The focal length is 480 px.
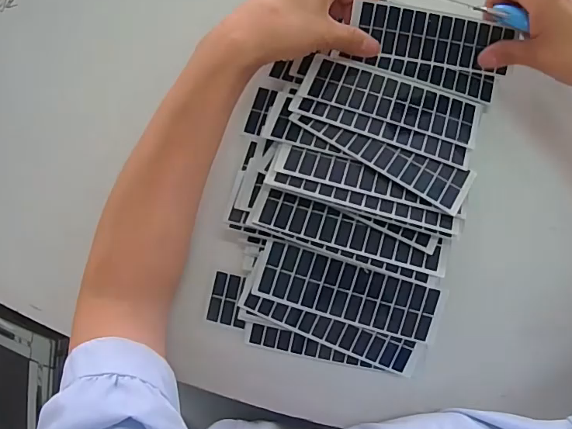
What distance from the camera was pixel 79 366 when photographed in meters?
0.26

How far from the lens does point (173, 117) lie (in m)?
0.29

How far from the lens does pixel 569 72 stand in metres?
0.28

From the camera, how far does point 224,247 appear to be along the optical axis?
0.37 metres

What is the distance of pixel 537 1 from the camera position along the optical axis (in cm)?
27.9

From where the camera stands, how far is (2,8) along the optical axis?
0.40 meters

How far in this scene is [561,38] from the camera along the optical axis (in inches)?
10.75

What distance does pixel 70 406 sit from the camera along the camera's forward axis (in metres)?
0.21

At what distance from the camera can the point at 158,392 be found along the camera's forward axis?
0.26m

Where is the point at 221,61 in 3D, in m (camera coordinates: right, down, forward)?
(-0.042, -0.095, 0.288)
